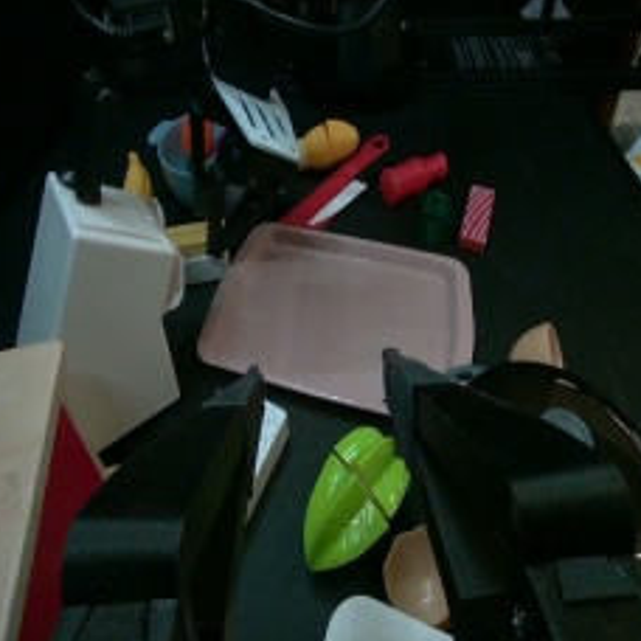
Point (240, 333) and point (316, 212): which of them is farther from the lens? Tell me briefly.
Of point (240, 333) and point (316, 212), the more remote from the camera is point (316, 212).

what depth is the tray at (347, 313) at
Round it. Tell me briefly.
Measured from the camera, the tray at (347, 313) is 0.43 metres away.

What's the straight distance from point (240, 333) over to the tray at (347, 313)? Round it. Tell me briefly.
Point (240, 333) and the tray at (347, 313) are 0.10 metres apart.

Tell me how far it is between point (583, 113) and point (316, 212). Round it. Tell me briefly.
As the crow flies, point (583, 113) to point (316, 212) is 0.42 metres.

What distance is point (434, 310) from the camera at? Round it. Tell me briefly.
Along the camera's viewing axis, point (434, 310) is 0.43 metres out.

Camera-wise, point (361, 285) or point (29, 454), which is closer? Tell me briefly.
Between point (361, 285) and point (29, 454), the one that comes first in depth is point (29, 454).

